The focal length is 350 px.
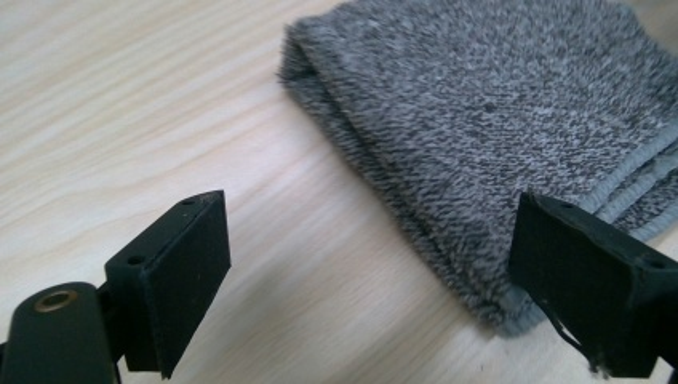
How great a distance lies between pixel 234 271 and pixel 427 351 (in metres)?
0.069

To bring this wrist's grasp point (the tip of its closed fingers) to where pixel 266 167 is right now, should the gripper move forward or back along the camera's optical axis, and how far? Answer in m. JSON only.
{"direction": "forward", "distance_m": 0.021}

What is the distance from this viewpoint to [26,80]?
14.5 cm

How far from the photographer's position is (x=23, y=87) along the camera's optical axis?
0.143m

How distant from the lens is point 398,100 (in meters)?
0.126

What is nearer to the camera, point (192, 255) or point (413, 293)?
point (192, 255)

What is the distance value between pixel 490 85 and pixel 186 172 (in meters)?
0.121

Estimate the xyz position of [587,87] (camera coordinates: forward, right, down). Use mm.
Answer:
(136, 98, -41)

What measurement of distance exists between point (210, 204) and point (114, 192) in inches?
2.62

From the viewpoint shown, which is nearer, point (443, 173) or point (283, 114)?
point (443, 173)

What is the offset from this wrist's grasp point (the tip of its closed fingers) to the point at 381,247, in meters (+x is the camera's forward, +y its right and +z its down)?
(0.010, 0.005, 0.012)

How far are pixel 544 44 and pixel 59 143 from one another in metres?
0.198

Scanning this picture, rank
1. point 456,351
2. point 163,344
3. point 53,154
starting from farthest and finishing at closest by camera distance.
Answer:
point 53,154 > point 456,351 > point 163,344

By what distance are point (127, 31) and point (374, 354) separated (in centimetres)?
17.4

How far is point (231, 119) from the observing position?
143 mm

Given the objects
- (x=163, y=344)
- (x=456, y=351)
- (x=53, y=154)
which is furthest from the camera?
(x=53, y=154)

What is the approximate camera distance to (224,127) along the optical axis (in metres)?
0.141

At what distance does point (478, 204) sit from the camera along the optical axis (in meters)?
0.111

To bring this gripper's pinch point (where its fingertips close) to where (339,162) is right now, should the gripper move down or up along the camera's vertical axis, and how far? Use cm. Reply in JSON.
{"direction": "up", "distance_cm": 1.9}

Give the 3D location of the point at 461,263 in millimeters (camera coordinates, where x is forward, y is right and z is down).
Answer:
(112, 39, 23)

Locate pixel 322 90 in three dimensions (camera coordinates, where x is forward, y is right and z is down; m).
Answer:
(0.142, -0.007, -0.042)

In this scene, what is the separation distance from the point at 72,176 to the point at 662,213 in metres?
0.206

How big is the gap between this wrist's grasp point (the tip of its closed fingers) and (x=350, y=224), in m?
0.015

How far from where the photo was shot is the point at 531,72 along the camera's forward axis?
13.7 centimetres

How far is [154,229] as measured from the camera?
0.073m

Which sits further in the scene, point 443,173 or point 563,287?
point 443,173

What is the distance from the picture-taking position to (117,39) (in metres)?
0.156
